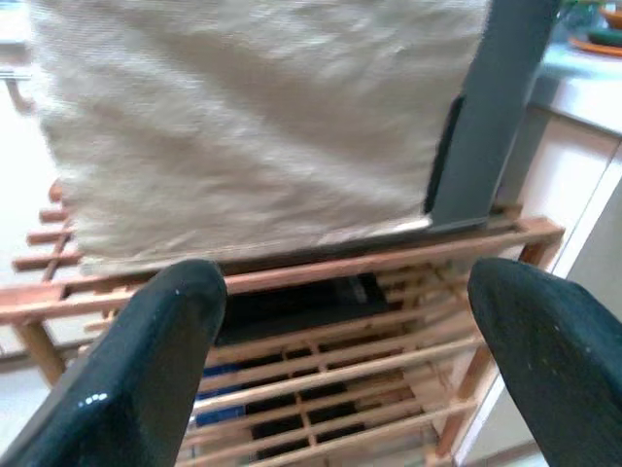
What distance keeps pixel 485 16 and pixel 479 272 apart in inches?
11.60

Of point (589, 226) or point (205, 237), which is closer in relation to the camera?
point (205, 237)

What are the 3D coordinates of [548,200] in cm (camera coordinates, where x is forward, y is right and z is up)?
(51.0, 30.3, 4.2)

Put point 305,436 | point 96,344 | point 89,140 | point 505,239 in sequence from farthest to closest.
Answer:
1. point 305,436
2. point 505,239
3. point 89,140
4. point 96,344

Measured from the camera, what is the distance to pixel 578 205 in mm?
476

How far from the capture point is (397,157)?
36.3 centimetres

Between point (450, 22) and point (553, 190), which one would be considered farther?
point (553, 190)

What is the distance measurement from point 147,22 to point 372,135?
0.188 meters

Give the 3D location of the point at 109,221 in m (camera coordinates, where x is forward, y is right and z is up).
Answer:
(0.324, -0.168, 0.010)

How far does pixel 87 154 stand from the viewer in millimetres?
289

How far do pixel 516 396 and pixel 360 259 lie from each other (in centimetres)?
34.4

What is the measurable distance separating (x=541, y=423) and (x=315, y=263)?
0.351 m

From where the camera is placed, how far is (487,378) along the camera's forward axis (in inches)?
27.89

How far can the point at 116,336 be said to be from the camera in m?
0.064

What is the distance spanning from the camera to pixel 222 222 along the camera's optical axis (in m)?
0.348

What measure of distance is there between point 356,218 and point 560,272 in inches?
12.29

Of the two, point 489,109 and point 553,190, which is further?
point 553,190

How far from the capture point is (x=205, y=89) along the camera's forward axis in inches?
11.10

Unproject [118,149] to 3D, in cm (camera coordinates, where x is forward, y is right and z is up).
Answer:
(29.1, -14.5, 6.2)

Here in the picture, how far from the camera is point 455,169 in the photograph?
1.303 feet

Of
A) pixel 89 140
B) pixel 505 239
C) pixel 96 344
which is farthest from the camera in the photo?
pixel 505 239

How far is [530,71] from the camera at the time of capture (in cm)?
36.0

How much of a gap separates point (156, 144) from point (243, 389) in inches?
14.70
